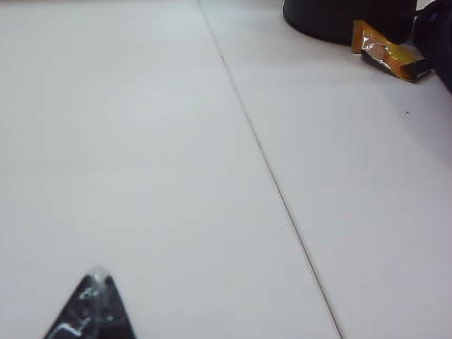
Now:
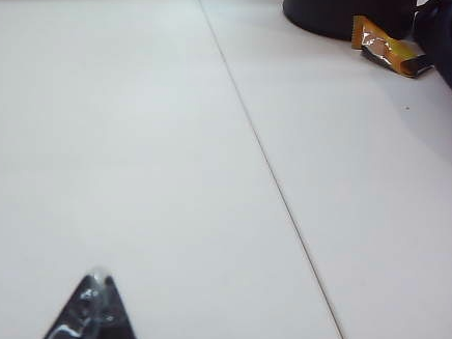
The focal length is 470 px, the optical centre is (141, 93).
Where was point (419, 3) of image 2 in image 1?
[418, 8]
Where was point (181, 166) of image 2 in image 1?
[183, 170]
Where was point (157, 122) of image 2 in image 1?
[158, 126]
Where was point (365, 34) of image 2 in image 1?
[365, 39]
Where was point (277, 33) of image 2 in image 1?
[277, 38]
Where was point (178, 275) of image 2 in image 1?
[180, 278]
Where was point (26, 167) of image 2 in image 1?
[28, 171]
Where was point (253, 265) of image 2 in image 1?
[254, 269]
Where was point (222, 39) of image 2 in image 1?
[222, 44]
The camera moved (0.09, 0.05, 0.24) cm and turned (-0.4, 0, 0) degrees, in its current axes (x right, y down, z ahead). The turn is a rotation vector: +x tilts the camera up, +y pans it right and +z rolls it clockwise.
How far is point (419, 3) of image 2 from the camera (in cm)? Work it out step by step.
Match in image 1: (418, 8)
Lens distortion: small
With the camera's turn undone = (418, 8) rotated by (0.4, 0, 0) degrees = (418, 5)
Disparity in y = 5 - 3 = 2 px, too small to triangulate
Depth ≈ 60.5 cm
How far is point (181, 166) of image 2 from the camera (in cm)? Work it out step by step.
Match in image 1: (183, 170)
Lens distortion: small
With the camera's turn undone = (183, 170) rotated by (0.4, 0, 0) degrees = (183, 167)
Disparity in x = 183 - 181 = 2 px, too small to triangulate
Depth ≈ 34.2 cm
